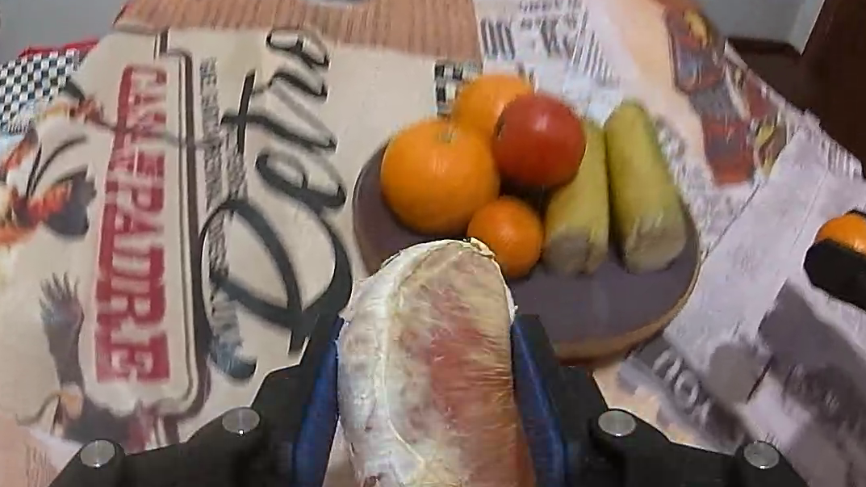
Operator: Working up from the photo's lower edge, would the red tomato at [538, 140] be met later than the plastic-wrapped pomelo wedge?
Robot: Yes.
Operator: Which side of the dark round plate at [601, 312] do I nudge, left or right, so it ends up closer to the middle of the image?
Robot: Right.
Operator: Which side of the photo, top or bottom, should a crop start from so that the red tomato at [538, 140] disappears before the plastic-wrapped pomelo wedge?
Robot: Top.
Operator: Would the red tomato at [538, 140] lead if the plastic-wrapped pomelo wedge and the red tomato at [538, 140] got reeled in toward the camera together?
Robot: No.
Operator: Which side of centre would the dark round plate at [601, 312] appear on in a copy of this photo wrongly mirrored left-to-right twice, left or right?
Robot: Right.
